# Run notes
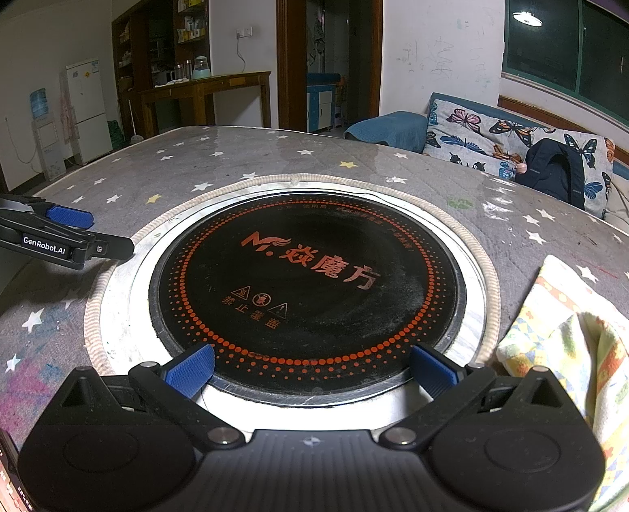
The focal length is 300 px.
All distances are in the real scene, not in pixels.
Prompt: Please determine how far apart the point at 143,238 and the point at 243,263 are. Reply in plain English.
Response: My estimate is 4.1 inches.

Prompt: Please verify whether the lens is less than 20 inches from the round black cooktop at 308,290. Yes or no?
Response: Yes

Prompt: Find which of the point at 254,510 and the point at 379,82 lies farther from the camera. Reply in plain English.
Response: Looks like the point at 379,82.

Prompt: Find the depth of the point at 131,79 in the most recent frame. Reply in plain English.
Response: 124.6 inches, roughly.

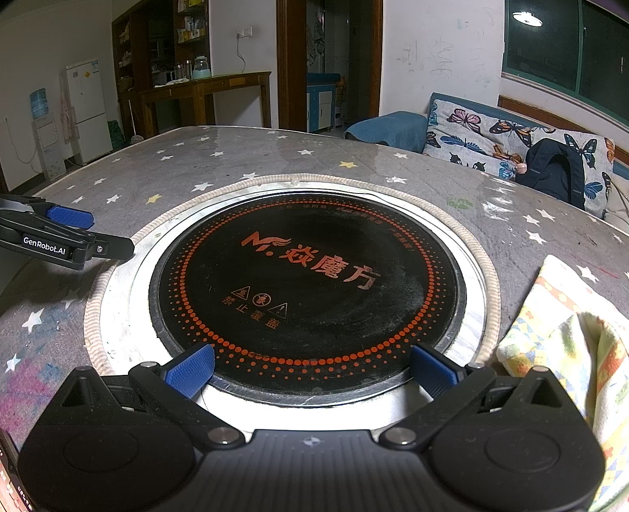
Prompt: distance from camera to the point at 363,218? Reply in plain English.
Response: Somewhere near 10.3 inches.

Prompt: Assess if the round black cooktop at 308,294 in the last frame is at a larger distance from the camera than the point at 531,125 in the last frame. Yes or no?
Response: No

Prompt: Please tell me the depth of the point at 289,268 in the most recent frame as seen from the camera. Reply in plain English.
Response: Approximately 8.1 inches.

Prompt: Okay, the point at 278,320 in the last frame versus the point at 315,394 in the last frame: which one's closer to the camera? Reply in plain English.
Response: The closer one is the point at 315,394 in the last frame.

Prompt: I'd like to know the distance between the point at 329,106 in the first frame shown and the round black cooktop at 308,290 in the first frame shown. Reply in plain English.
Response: Close to 130.7 inches.

